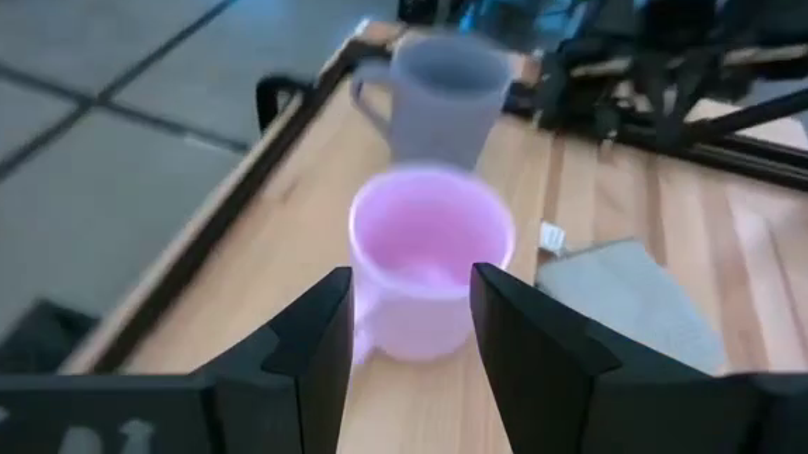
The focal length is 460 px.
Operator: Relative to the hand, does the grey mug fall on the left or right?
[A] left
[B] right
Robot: [B]
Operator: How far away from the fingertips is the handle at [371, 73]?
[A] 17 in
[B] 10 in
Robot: [B]
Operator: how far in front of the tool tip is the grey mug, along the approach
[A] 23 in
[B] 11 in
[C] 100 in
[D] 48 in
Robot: [B]
